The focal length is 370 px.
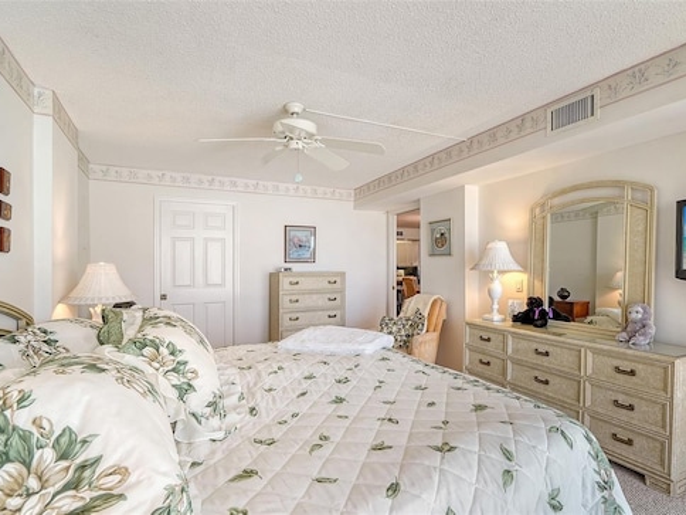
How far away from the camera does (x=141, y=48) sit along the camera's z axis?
6.39ft

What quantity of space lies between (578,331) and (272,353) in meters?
2.26

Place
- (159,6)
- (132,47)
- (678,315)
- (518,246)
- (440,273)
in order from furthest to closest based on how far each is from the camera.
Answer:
1. (440,273)
2. (518,246)
3. (678,315)
4. (132,47)
5. (159,6)

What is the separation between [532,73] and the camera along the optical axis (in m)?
2.07

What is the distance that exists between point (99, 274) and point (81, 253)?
4.00 ft

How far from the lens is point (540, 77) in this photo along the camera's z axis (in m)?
2.11

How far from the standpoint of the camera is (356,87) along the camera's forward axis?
7.45 ft

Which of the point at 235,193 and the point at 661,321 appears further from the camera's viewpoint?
the point at 235,193

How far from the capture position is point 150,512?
2.26 feet

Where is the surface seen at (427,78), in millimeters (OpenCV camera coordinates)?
(496, -1038, 2154)

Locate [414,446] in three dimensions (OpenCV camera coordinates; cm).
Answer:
(24, 61, 120)

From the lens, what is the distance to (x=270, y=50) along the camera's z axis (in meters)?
1.92

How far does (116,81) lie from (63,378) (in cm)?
210

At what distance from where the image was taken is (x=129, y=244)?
438 centimetres

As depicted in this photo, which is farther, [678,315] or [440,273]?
[440,273]

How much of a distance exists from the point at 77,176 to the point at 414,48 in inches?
119

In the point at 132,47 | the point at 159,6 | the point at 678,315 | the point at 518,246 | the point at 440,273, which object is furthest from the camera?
the point at 440,273

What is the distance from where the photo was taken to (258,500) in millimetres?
960

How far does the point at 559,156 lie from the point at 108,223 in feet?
14.8

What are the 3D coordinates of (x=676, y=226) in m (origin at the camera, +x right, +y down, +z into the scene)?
(2.06, -0.19, 2.19)

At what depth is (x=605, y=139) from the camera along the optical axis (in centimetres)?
237

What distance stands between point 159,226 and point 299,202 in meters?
1.74
